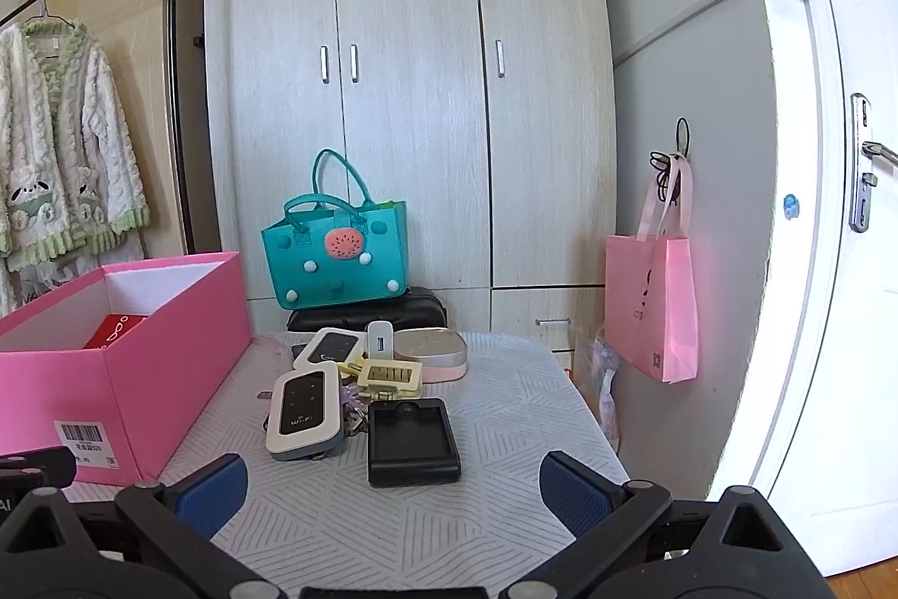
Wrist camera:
Operator: Cropping away the upper part of the picture bit by bit, which of the cream plastic hair clip or the teal felt handbag is the last to remain?
Robot: the cream plastic hair clip
Operator: Dragging both straight at the camera, does the teal felt handbag reach it before the flat black rectangular charger cradle?
Robot: no
Operator: Scanning sideways across the image, starting from which edge, right or left, would the black face marked Wi-Fi turn up later?
Robot: right
Operator: A card covers exactly one half of the image, left or right. Which half must it be if the black face marked Wi-Fi is hidden?
Robot: left
Operator: Which of the teal felt handbag or the flat black rectangular charger cradle could the wrist camera touch with a shorter straight move?
Robot: the flat black rectangular charger cradle
